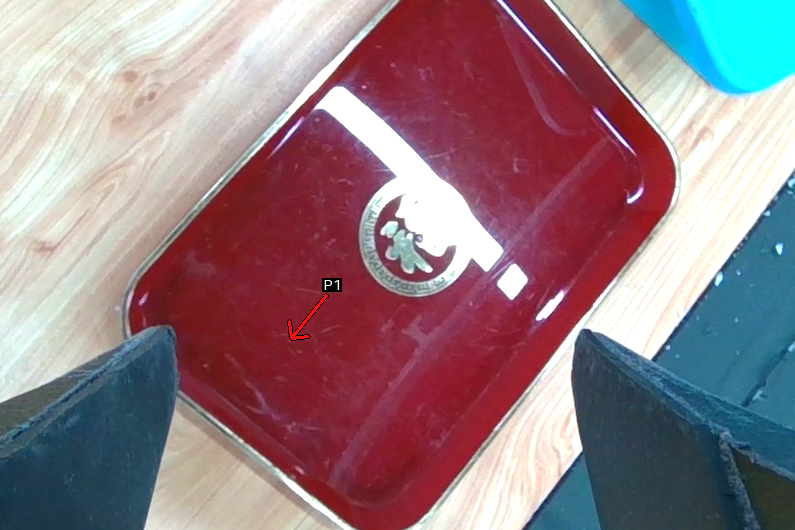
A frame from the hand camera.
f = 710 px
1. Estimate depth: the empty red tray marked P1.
12.3 inches
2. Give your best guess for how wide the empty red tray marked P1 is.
6.6 inches
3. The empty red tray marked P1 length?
9.5 inches
